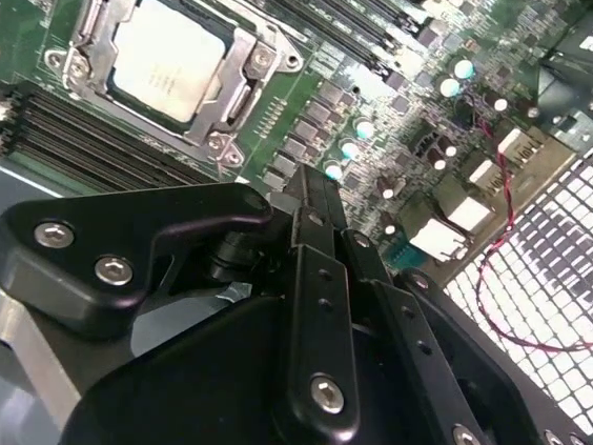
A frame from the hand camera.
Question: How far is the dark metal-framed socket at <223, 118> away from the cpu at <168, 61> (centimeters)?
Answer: 3.5 cm

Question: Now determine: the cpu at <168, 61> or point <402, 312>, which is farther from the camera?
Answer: the cpu at <168, 61>

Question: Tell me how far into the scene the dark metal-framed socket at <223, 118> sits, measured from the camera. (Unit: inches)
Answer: 7.7 in

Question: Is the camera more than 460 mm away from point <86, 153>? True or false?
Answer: false

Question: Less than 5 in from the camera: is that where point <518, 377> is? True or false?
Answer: true

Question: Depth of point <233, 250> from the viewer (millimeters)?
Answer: 106 mm

